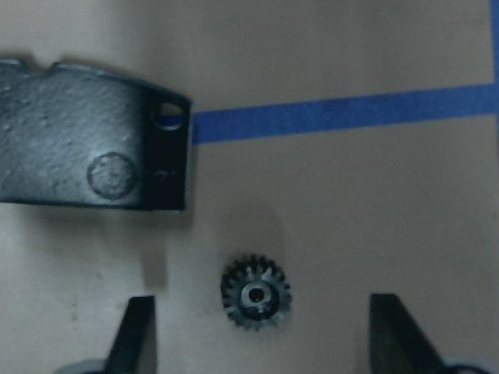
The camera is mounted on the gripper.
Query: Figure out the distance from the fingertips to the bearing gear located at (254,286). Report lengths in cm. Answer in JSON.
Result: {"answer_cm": 1.8}
